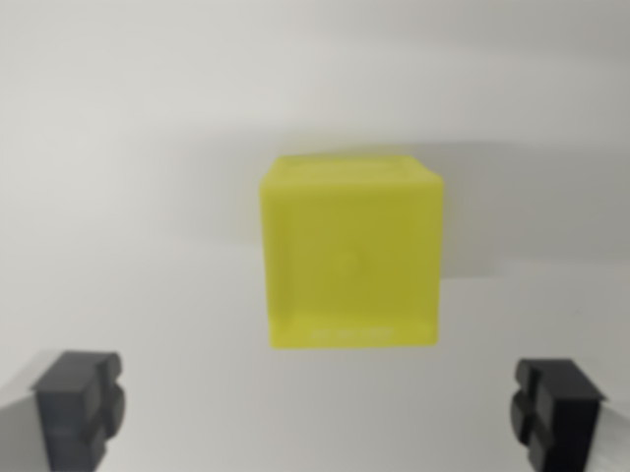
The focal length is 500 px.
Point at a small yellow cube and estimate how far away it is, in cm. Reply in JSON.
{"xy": [352, 223], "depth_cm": 15.3}
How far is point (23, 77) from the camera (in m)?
0.190
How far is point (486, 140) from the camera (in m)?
0.197
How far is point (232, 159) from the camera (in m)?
0.198
